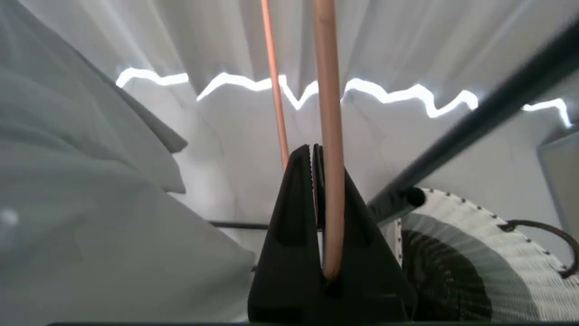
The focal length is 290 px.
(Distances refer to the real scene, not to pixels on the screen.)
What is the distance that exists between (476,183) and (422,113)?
35.1 cm

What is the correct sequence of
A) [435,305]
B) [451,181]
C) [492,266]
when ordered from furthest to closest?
[451,181], [435,305], [492,266]

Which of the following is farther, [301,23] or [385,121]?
[385,121]

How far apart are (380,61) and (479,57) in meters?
0.347

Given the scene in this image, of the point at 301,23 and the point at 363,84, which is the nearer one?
the point at 301,23

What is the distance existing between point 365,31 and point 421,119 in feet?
1.535

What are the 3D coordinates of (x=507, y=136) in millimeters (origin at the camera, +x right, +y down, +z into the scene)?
(906, -110, 1196)

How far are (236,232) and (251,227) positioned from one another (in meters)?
0.054

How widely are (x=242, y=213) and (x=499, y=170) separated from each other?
103.1 centimetres

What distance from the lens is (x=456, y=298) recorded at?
2.917 feet

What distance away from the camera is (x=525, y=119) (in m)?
1.216

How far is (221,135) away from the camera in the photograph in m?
1.191

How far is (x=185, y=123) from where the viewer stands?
3.960 feet

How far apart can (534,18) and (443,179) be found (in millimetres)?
590

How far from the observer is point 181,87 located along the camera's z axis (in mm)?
1259

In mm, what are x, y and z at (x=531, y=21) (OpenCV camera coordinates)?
(758, -443, 898)

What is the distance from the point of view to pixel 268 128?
120.4 cm

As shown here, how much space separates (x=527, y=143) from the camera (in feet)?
3.892

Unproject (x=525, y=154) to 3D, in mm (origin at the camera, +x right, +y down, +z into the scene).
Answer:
(961, -34, 1170)

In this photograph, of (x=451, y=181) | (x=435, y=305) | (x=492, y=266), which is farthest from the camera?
(x=451, y=181)

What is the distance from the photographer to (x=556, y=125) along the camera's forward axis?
1.205 metres

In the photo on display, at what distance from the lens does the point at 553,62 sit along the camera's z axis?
0.152 metres

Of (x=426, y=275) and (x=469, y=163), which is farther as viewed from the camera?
(x=469, y=163)
